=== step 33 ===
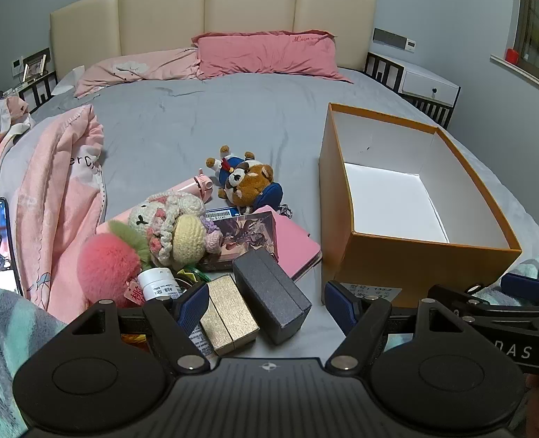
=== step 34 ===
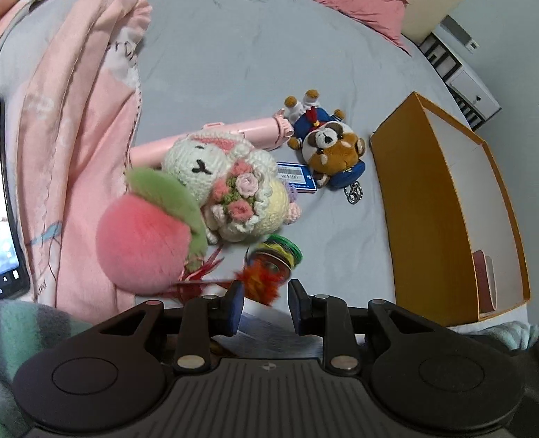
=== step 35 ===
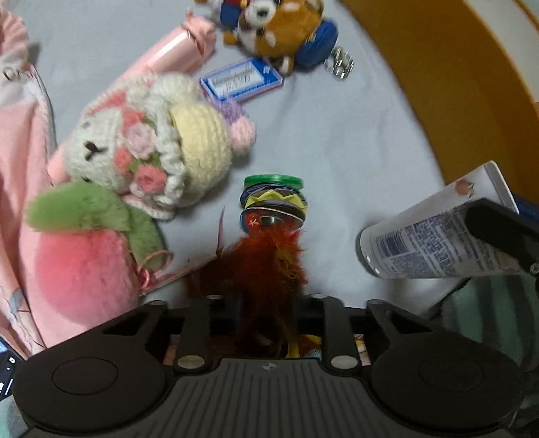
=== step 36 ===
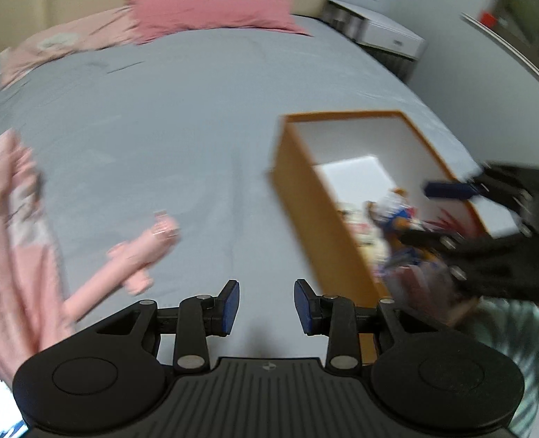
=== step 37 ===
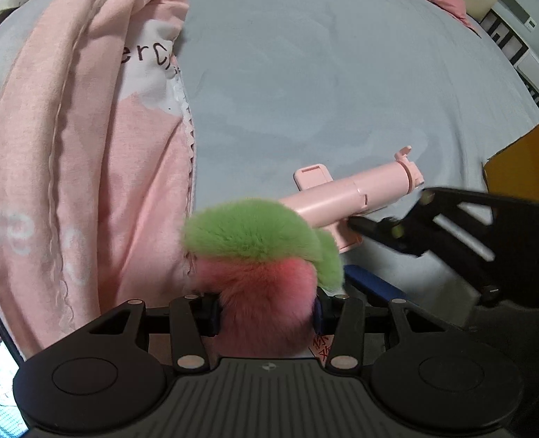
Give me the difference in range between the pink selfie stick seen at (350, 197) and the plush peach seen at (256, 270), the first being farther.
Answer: Approximately 2.7 in
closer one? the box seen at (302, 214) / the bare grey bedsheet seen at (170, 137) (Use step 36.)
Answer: The box
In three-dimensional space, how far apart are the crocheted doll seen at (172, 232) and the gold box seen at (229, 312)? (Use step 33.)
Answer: Approximately 4.0 in
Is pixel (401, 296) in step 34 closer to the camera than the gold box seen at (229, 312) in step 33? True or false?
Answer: False
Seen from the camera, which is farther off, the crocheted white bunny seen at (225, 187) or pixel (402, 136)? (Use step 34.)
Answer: Pixel (402, 136)
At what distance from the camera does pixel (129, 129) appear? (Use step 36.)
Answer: Approximately 14.4 in
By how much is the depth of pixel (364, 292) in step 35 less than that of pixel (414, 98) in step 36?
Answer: 18.8 in
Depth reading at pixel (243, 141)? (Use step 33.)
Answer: Approximately 20.0 in
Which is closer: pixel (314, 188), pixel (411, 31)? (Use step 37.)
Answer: Pixel (314, 188)
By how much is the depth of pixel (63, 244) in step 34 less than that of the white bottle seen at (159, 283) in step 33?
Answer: 2.6 in
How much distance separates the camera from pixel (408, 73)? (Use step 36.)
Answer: Approximately 42.4 in
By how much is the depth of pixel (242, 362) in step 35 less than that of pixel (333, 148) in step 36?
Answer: 11.6 in
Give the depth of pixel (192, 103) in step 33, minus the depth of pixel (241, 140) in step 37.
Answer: 18.4 in
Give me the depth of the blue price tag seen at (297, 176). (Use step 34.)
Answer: Approximately 10.9 in
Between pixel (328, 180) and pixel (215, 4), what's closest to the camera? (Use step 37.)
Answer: Pixel (328, 180)
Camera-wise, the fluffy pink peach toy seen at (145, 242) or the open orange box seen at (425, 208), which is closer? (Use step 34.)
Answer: The fluffy pink peach toy
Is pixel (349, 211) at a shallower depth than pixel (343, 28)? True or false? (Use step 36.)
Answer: True
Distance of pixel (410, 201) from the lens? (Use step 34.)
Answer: Approximately 10.4 in
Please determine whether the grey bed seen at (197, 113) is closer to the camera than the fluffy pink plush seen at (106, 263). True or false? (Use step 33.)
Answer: False
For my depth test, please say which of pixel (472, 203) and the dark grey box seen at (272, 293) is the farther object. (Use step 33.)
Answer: Pixel (472, 203)
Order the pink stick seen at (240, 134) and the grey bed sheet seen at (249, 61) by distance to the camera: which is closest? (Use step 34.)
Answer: The pink stick
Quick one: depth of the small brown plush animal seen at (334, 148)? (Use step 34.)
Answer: Approximately 10.1 in
